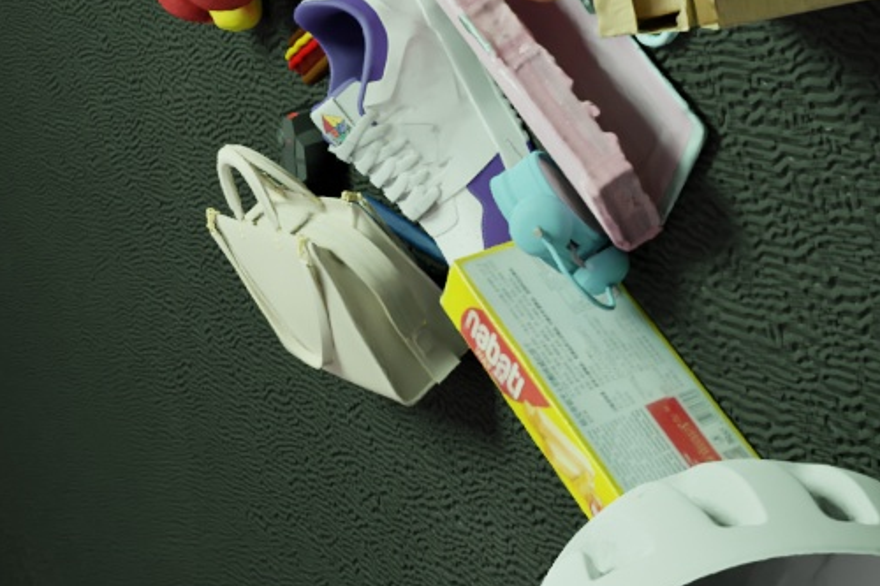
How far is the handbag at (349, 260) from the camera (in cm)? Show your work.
Edges: (217, 154), (442, 381)
Real size: about 22.8 cm
Size in the image = sqrt((442 - 217)^2 + (381 - 154)^2) = 320 px
Focal length: about 1610 px
Depth = focal length * real size / size in the image = 1610 * 22.8 / 320 = 114.7 cm
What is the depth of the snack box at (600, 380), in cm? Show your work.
Edges: (502, 245), (663, 479)
Real size: about 16.3 cm
Size in the image = sqrt((663 - 502)^2 + (479 - 245)^2) = 284 px
Depth = focal length * real size / size in the image = 1610 * 16.3 / 284 = 92.4 cm
